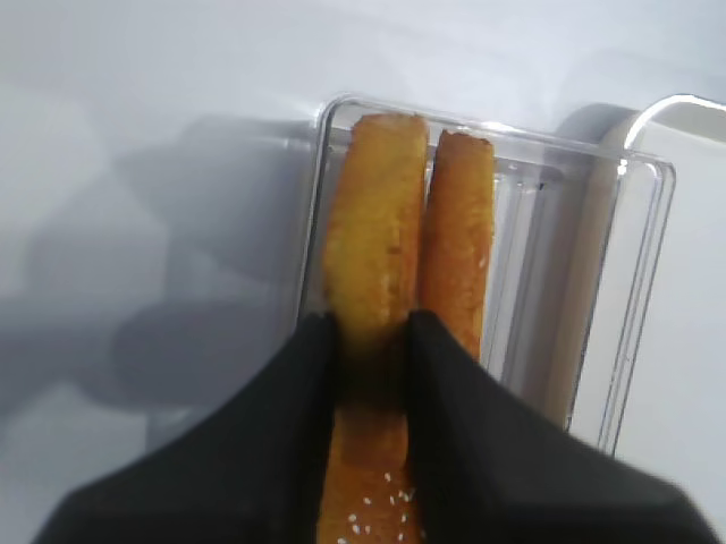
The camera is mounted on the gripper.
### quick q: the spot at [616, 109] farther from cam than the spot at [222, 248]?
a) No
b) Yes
b

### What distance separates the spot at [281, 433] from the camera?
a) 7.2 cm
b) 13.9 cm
a

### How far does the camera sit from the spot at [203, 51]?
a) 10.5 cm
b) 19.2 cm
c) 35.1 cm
b

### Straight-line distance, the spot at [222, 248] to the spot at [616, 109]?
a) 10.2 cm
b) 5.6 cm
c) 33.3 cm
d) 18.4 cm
d

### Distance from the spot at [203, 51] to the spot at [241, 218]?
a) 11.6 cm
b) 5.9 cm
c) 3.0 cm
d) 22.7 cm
b

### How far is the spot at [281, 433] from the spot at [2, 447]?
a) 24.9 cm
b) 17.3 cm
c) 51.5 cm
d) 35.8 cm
b

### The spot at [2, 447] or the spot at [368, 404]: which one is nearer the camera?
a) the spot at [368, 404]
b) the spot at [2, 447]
a

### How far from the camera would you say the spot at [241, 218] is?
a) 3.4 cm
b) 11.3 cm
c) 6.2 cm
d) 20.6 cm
d

